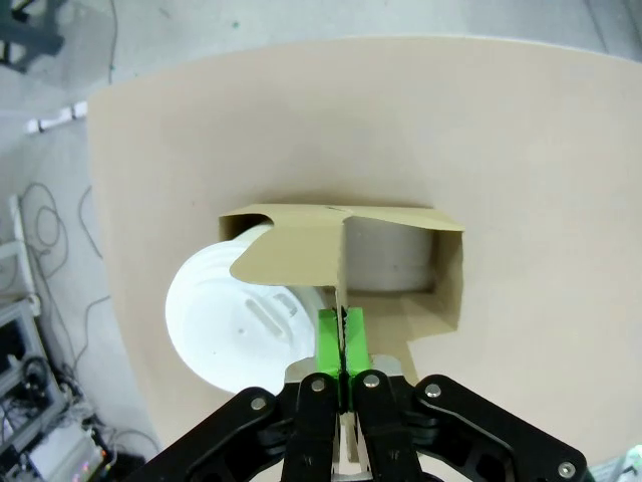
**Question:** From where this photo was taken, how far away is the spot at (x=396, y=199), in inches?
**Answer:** 13.4 in from the camera.

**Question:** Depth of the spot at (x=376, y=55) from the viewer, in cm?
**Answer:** Estimated at 31.2 cm.

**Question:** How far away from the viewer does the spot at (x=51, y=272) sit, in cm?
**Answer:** Maybe 141.7 cm.

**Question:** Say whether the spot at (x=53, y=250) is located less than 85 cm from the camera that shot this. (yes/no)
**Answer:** No.

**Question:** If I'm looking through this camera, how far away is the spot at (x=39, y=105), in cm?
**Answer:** Estimated at 128.0 cm.

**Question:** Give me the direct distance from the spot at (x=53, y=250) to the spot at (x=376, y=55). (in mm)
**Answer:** It comes to 1712 mm.

